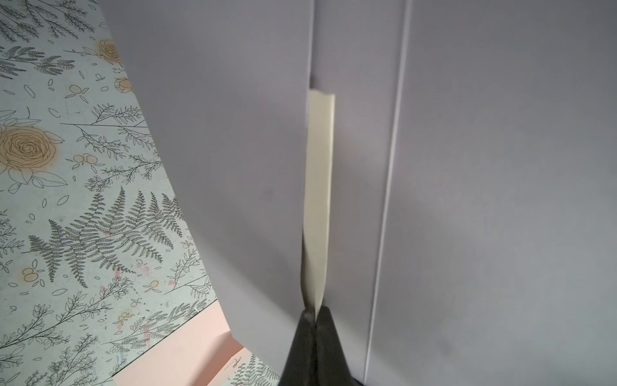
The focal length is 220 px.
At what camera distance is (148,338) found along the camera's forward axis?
0.28 m

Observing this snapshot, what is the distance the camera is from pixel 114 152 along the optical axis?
0.886 feet

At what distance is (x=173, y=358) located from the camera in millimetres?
293

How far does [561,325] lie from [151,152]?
1.237 feet

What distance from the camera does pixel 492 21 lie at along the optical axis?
34mm

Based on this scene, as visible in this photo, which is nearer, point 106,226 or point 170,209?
point 106,226

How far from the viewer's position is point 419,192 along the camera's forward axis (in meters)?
0.05

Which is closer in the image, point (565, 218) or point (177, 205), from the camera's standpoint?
point (565, 218)

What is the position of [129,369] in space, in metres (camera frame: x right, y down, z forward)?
(-0.223, 0.200, 0.265)

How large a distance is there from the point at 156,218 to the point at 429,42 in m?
0.35

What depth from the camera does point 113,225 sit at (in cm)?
26.5

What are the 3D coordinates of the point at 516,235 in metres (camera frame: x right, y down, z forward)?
(0.042, 0.008, 0.044)

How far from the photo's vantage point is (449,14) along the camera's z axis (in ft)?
0.12

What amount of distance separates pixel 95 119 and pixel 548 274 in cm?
39.0

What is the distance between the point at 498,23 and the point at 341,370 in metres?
0.08

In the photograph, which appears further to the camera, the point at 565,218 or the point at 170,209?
the point at 170,209

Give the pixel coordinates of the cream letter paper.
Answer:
[318,200]

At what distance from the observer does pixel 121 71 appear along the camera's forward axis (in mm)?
279
